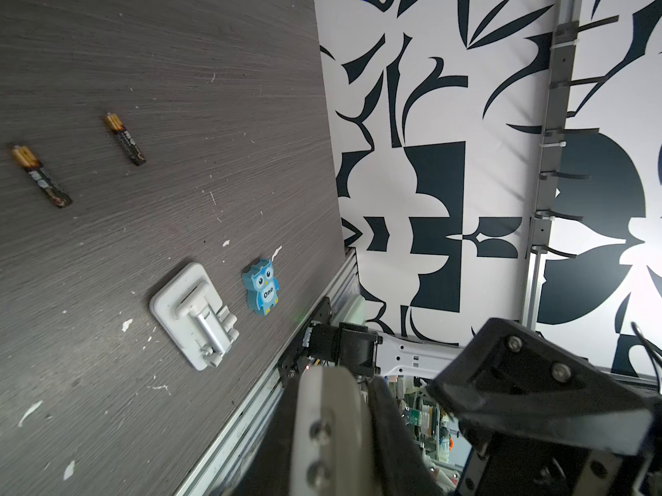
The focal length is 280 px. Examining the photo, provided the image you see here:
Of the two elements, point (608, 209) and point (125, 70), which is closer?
point (125, 70)

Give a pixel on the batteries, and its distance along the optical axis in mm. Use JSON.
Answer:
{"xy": [41, 177], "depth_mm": 196}

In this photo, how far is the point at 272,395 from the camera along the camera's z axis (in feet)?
1.562

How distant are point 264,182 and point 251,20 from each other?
0.213m

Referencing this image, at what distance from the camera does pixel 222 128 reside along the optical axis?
1.148ft

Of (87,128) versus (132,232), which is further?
(132,232)

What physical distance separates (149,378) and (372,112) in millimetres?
623

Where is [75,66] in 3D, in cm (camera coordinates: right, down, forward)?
(-20.1, -13.3, 21.4)

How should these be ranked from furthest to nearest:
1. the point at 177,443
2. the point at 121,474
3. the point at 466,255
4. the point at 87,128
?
the point at 466,255 > the point at 177,443 > the point at 121,474 > the point at 87,128

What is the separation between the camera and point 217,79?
33.7 cm

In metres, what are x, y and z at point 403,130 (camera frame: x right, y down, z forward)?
(0.170, -0.257, 0.635)

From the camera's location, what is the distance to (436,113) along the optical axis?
0.596 m

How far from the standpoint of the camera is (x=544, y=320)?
26.69 inches

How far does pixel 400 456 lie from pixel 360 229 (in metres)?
0.730

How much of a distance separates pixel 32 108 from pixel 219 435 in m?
0.371

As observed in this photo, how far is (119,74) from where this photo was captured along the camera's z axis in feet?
0.793

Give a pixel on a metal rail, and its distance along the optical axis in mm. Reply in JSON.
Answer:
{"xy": [253, 413], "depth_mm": 433}

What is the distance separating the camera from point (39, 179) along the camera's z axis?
196 millimetres

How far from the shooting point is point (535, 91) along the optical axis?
51.8 cm
